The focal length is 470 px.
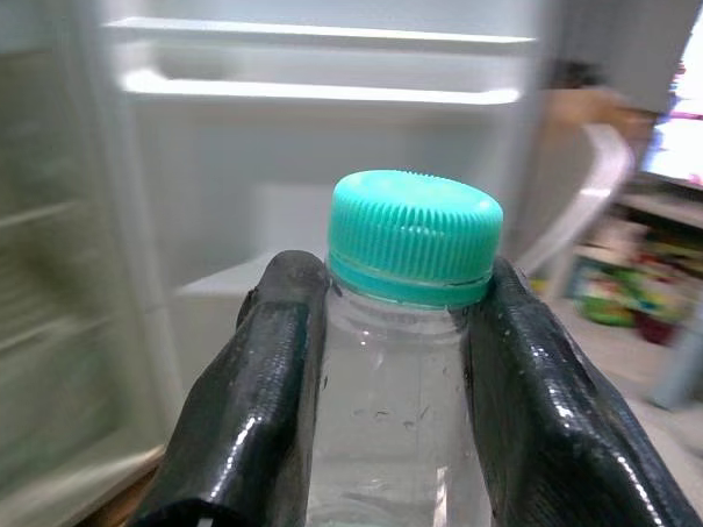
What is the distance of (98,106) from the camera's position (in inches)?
18.01

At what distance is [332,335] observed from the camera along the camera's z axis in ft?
0.276

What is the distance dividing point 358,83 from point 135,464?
66.2cm

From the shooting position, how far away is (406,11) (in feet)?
1.395

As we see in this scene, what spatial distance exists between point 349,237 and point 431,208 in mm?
14

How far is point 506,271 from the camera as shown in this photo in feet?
0.284

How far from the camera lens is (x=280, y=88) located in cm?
38.7

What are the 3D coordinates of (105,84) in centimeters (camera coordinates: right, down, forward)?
(-19.9, -14.4, 37.2)

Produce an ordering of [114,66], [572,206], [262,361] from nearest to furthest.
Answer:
1. [262,361]
2. [114,66]
3. [572,206]

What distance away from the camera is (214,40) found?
0.373m

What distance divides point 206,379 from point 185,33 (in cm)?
38.2

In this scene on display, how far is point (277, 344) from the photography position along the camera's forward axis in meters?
0.064

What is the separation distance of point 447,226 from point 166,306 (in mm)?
464

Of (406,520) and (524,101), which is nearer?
(406,520)

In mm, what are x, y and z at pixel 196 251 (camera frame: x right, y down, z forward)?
(-170, -13, 514)

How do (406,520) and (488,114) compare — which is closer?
(406,520)

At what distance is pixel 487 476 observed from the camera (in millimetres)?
81
